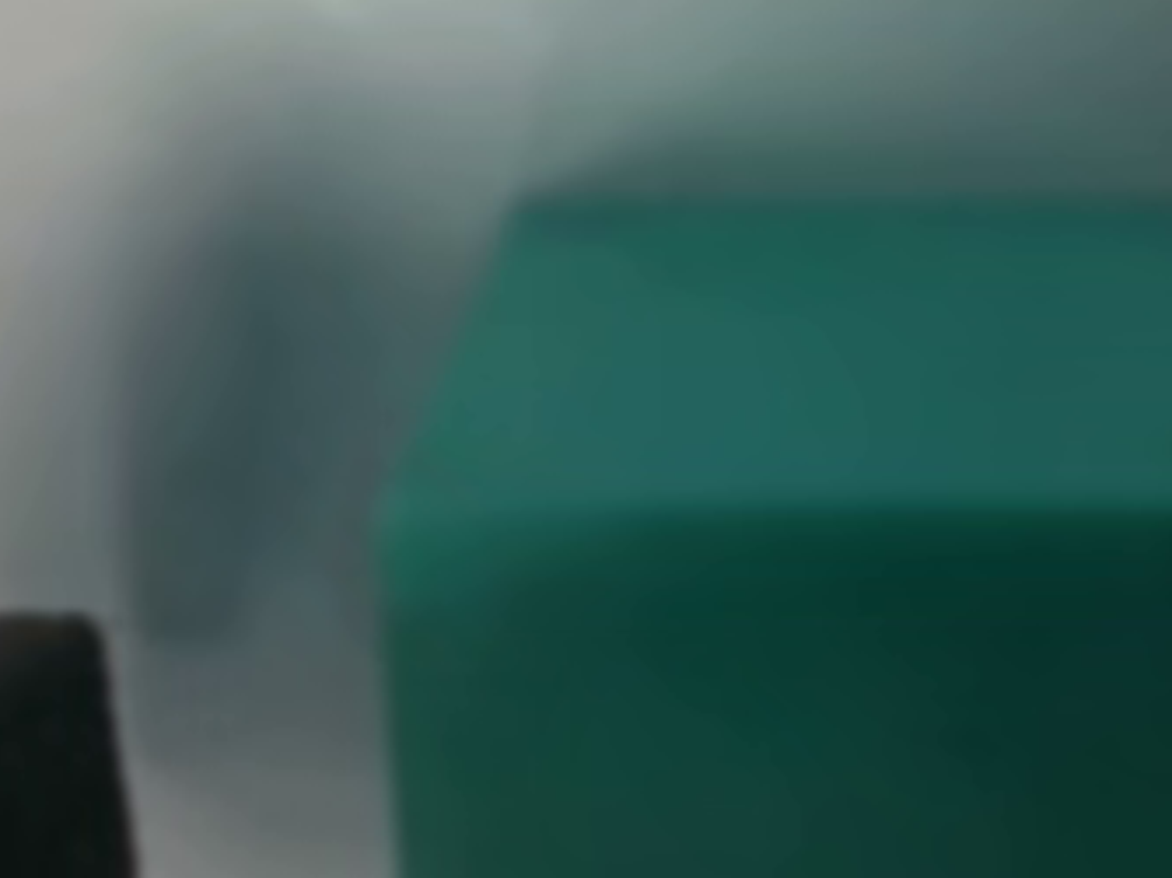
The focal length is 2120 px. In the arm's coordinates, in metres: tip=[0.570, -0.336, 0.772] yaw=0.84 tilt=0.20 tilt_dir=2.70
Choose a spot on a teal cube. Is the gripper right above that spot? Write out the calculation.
Teal cube: pixel (862, 512)
Going straight down, the gripper lands at: (775, 690)
Offset right in the image ≈ 0.003 m
Offset up in the image ≈ 0.022 m
Image right, in the arm's axes = (cos(yaw), sin(yaw)) = (cos(0.84), sin(0.84)) = (0.667, 0.745)
Image up, in the arm's axes = (-sin(yaw), cos(yaw)) = (-0.745, 0.667)
Move = offset right × image right + offset up × image up = 0.003 × (0.667, 0.745) + 0.022 × (-0.745, 0.667) = (-0.014, 0.017) m
Goal = tip + move = (0.570, -0.336) + (-0.014, 0.017) = (0.556, -0.319) m
Distance to move = √((-0.014)² + 0.017²) = 0.022 m
Lined up (within 0.02 m)? 0.022 ≥ 0.02, so no
